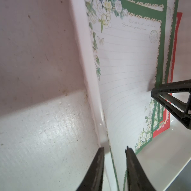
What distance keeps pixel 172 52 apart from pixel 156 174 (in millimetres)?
234

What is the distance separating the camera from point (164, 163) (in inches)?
8.05

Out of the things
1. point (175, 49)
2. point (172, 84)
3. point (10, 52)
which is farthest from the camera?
point (175, 49)

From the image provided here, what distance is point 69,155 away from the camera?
16.8cm

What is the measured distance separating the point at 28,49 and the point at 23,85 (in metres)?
0.035

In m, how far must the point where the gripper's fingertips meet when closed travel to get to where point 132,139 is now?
0.131

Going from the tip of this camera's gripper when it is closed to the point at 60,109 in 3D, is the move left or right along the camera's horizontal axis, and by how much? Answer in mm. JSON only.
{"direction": "left", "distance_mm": 61}

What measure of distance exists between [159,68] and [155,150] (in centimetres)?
17.6

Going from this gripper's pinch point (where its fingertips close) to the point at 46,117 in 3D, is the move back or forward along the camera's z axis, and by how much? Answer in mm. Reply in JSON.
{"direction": "forward", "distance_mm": 49}

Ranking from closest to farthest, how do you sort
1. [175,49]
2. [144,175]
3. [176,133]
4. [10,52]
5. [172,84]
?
[144,175], [10,52], [172,84], [175,49], [176,133]

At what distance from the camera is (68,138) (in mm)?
160

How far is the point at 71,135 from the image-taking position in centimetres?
16.1

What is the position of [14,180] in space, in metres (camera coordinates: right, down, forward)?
(-0.093, 0.093, 0.147)

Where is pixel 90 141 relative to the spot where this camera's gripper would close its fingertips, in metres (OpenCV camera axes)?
(-0.025, 0.020, 0.081)

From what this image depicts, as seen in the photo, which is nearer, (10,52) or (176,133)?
(10,52)

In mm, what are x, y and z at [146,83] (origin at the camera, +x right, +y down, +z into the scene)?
(96, -22, 186)

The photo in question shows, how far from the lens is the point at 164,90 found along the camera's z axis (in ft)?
0.556

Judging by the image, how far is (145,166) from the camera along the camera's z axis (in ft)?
0.684

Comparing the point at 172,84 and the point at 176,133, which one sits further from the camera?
the point at 176,133

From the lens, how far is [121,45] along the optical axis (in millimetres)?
150

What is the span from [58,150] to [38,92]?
0.259ft

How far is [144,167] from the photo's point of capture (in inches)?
8.13

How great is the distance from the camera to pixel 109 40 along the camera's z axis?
14.2cm

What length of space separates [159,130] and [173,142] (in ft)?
0.140

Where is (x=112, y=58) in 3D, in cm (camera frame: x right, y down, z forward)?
(2.5, -4.9, 14.9)

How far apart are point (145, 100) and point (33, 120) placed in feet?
0.587

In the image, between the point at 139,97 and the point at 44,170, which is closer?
the point at 44,170
